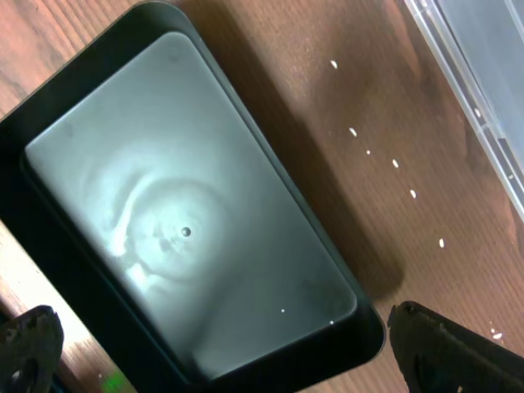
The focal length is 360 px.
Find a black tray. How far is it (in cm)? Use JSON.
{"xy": [205, 284], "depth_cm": 28.4}
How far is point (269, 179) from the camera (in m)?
0.255
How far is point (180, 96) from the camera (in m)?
0.249
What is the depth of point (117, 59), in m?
0.241
